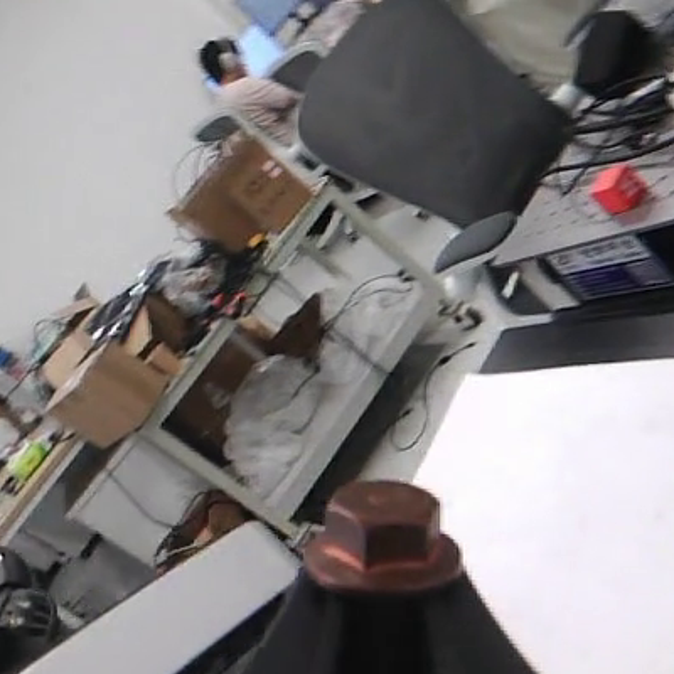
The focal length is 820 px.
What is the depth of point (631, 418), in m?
0.663
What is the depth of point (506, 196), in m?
1.686
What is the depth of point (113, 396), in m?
2.311
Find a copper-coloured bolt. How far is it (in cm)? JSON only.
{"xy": [381, 543], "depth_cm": 10.0}
